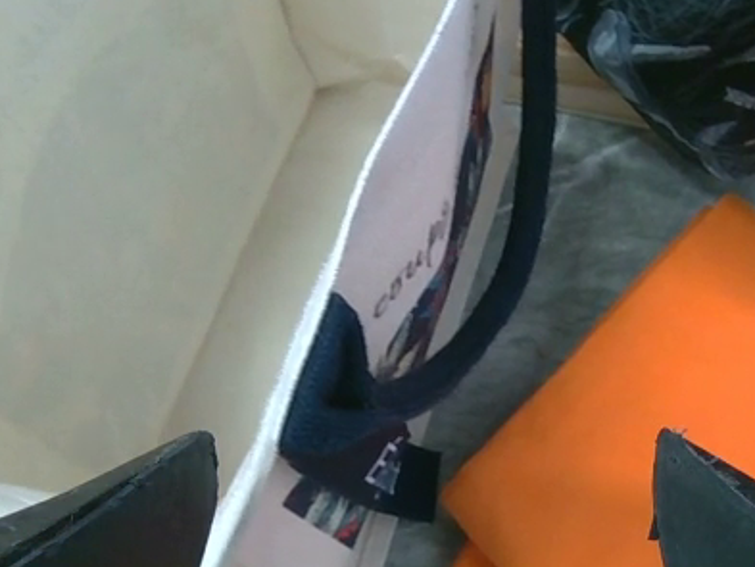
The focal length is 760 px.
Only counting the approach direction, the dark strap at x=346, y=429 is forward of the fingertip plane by 1.7 centimetres.
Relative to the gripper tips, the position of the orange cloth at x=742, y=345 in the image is higher.
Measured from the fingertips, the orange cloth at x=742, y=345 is 29.3 centimetres away.
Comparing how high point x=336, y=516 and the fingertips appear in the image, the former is lower.
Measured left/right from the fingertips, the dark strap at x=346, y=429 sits 2.0 centimetres to the left.
